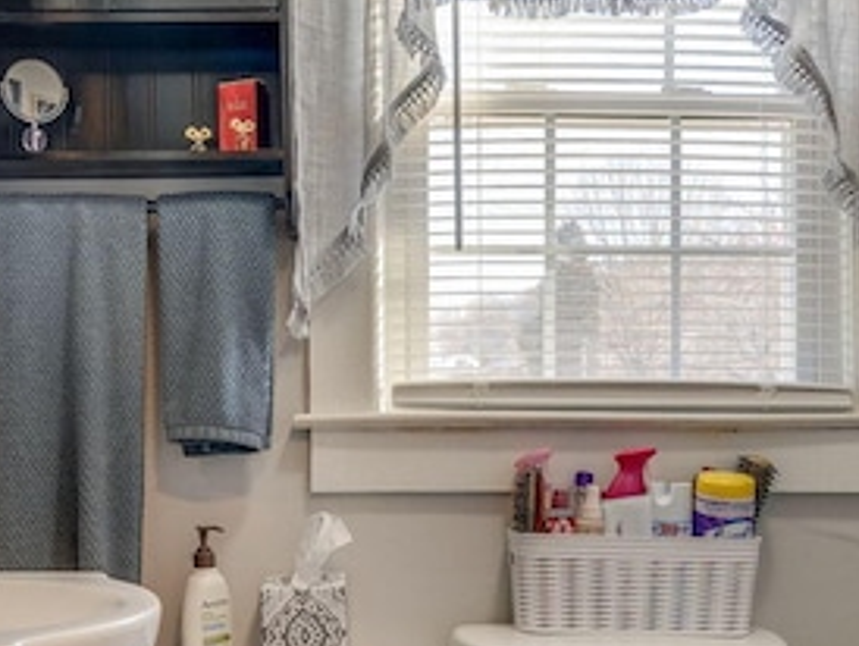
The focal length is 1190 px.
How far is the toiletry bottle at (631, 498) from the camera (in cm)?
181.7
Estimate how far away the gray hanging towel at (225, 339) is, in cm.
180.5
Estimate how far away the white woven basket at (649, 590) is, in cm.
178.7
